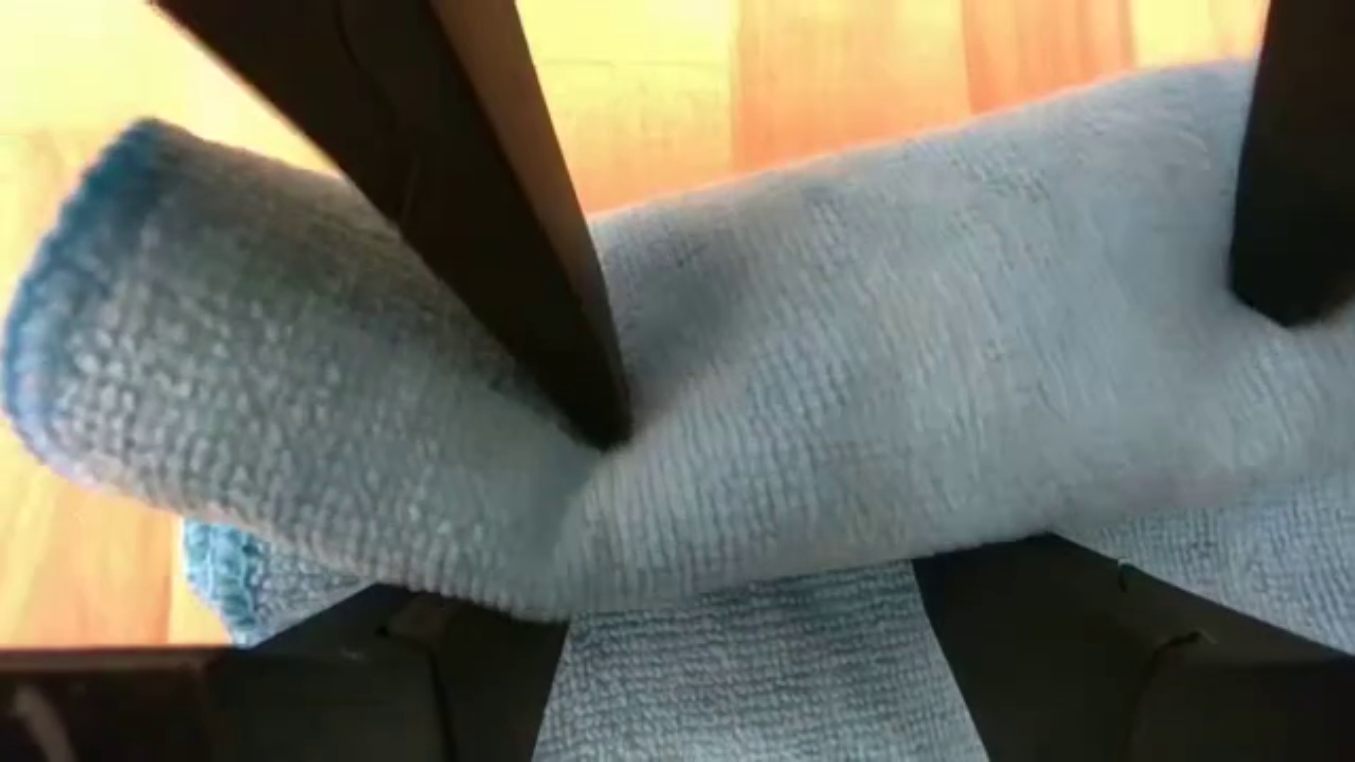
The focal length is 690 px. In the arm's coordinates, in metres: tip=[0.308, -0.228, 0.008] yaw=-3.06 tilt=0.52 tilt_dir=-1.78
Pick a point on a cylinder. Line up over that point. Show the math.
Cylinder: pixel (850, 403)
Where the gripper would land: (746, 507)
Error right in the picture ≈ 0.006 m
Error up in the picture ≈ 0.014 m
Picture right, in the arm's axes = (cos(yaw), sin(yaw)) = (cos(-3.06), sin(-3.06)) = (-0.997, -0.082)
Picture up, in the arm's axes = (-sin(yaw), cos(yaw)) = (0.082, -0.997)
Move = error right × picture right + error up × picture up = 0.006 × (-0.997, -0.082) + 0.014 × (0.082, -0.997) = (-0.005, -0.014) m
Target = tip + move = (0.308, -0.228) + (-0.005, -0.014) = (0.303, -0.242) m
Length of the move = √((-0.005)² + (-0.014)²) = 0.015 m
Lined up before moving (within 0.02 m)? 0.015 < 0.02, so yes
